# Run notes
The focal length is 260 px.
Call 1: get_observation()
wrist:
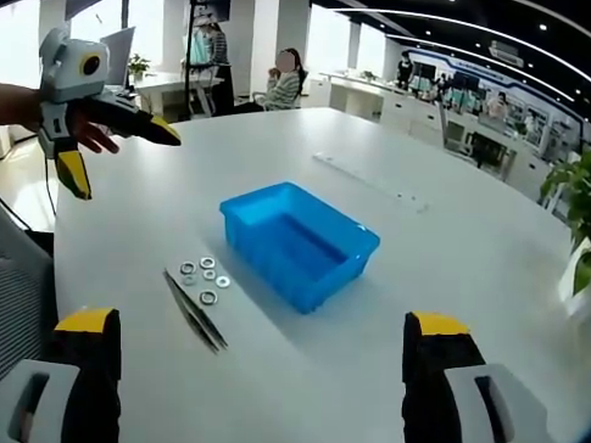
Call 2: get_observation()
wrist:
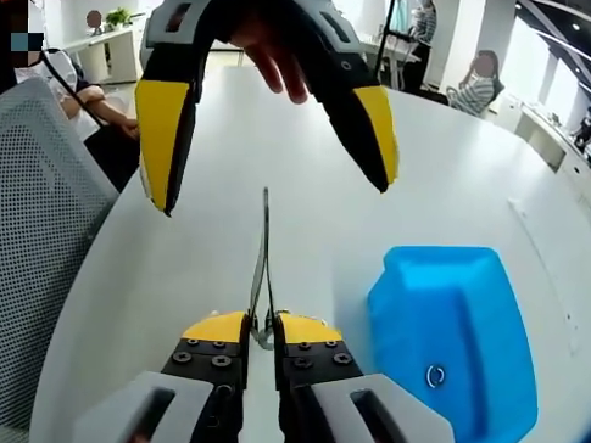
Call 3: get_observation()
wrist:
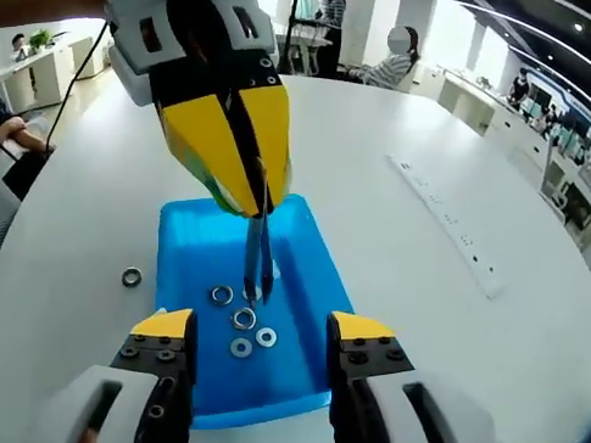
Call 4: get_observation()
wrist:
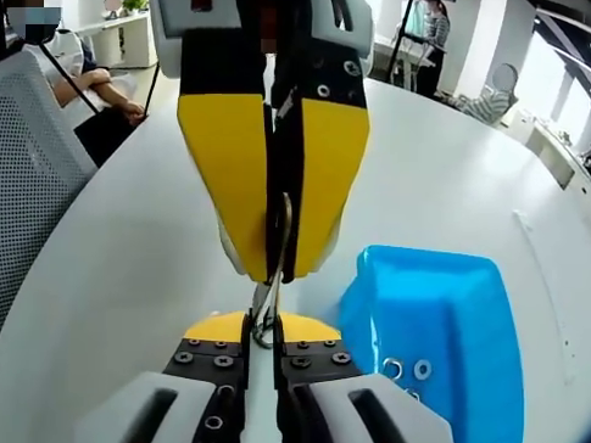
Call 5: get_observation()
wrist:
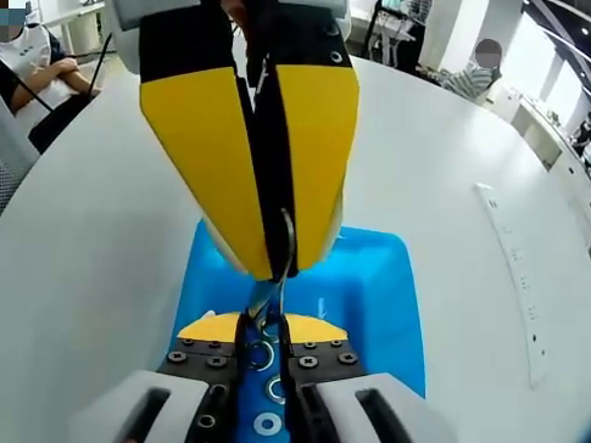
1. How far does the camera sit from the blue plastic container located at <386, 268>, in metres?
0.156
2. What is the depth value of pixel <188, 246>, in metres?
0.174
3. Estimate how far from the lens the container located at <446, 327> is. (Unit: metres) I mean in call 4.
0.166
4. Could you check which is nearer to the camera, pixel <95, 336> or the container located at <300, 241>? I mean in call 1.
pixel <95, 336>
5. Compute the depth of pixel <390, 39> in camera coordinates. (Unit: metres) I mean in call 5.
1.655
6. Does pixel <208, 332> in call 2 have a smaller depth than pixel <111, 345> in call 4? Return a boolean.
True
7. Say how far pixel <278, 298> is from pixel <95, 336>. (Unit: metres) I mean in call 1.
0.216
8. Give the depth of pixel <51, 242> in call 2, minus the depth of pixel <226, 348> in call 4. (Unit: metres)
0.070
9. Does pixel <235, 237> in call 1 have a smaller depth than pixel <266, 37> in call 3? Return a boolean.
False
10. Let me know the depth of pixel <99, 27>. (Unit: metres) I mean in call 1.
1.969
